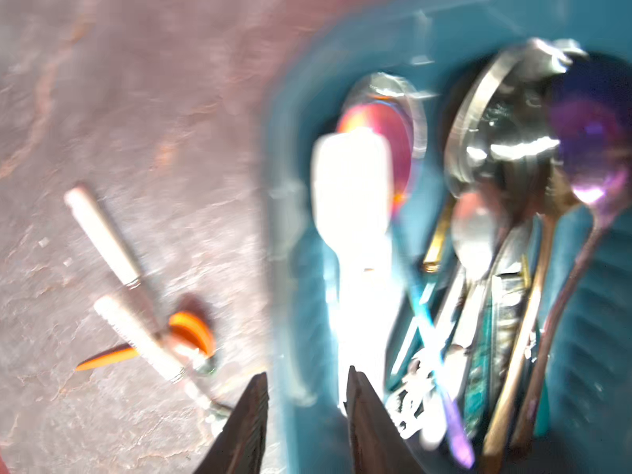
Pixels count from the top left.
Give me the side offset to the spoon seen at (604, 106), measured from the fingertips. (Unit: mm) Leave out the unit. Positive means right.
110
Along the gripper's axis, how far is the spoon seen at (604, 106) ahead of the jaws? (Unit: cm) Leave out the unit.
4.6
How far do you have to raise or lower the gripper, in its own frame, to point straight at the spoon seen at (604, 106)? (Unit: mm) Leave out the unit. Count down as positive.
-84
